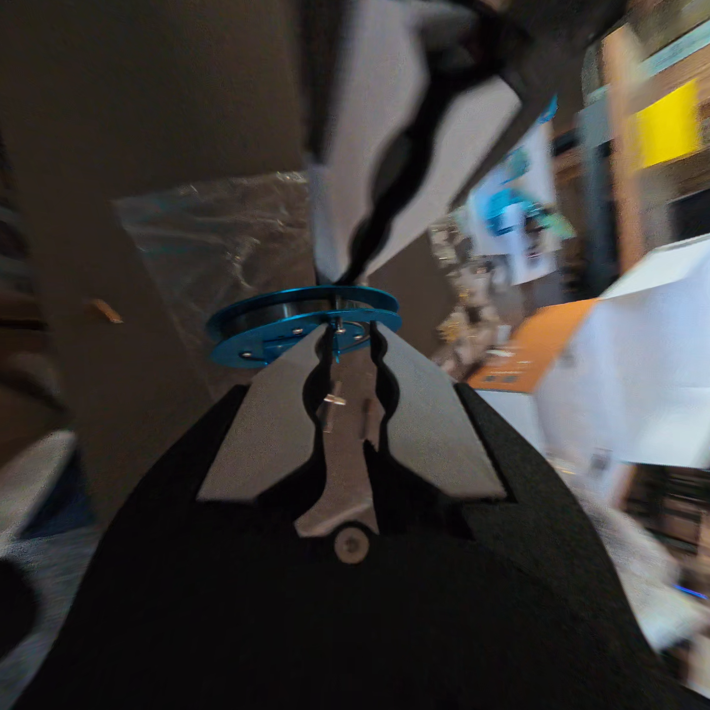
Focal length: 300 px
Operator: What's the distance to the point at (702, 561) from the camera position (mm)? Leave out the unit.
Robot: 2955
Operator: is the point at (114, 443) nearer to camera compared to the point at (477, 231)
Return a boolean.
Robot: True
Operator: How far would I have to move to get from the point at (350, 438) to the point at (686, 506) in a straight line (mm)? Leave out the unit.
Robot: 4202
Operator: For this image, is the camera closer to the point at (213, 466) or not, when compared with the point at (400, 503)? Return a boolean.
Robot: True
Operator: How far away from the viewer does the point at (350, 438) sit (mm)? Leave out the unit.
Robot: 284
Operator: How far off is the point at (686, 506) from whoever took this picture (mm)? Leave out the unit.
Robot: 2786
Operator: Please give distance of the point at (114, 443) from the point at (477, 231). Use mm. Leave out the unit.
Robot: 457
